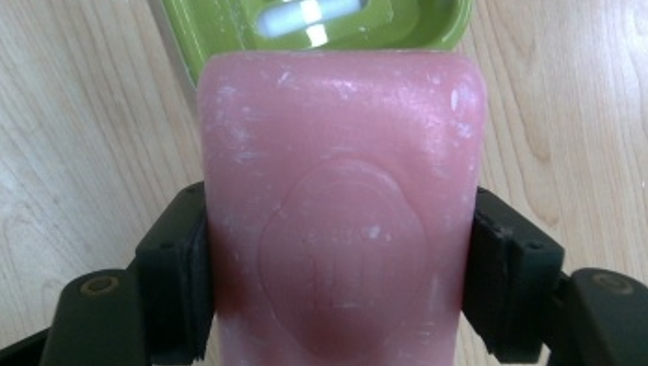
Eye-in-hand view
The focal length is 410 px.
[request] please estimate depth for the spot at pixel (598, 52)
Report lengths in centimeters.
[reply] 18.3 centimeters.
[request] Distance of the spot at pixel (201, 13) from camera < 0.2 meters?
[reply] Yep.
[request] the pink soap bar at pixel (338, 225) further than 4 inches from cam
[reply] Nope.
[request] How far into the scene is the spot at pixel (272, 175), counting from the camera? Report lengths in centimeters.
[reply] 6.5 centimeters.
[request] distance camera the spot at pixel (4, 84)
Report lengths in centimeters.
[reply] 14.0 centimeters.
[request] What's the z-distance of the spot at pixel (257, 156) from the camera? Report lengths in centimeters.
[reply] 6.4 centimeters.
